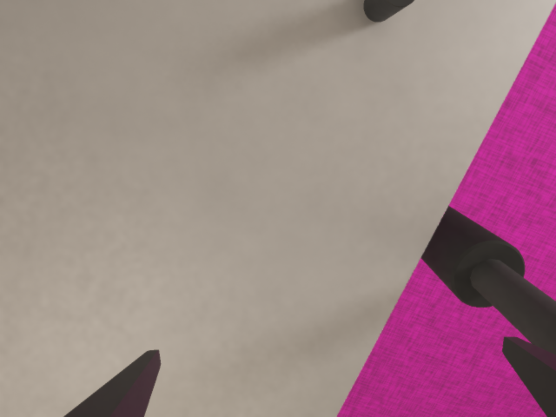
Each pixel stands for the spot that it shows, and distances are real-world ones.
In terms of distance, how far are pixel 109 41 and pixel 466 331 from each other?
4.427ft

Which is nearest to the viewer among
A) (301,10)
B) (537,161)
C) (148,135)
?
(301,10)

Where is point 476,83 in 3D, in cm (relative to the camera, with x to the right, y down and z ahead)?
(21.5, -13.5, 41.1)

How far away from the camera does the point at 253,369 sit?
0.512 metres

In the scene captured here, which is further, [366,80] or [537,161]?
[537,161]

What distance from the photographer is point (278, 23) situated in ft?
1.279

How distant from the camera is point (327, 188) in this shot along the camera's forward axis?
1.448 ft

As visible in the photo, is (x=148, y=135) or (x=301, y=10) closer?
(x=301, y=10)

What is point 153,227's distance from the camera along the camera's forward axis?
451 mm

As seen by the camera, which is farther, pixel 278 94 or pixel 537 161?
pixel 537 161

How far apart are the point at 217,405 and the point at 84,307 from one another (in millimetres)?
223

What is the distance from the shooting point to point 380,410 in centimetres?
138.1

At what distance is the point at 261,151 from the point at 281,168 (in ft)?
0.094

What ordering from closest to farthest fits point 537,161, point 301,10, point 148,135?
point 301,10
point 148,135
point 537,161

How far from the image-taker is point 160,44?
1.291 ft

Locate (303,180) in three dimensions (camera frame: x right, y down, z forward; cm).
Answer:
(3.0, -3.3, 43.8)

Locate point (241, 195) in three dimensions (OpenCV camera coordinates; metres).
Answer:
(-0.042, -0.015, 0.442)

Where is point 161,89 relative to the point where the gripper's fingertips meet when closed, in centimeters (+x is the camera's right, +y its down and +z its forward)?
(-14.0, -16.7, 30.2)

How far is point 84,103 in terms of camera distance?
40.9 cm

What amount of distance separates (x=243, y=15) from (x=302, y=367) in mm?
435

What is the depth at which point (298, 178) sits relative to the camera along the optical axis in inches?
17.21

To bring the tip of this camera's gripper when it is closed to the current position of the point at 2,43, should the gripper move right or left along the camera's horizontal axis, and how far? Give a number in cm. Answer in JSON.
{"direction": "left", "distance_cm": 29.8}

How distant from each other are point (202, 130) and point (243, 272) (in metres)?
0.177

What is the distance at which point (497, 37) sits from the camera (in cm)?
39.8

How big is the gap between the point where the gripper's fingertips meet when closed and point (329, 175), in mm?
345

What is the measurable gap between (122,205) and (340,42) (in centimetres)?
30.3
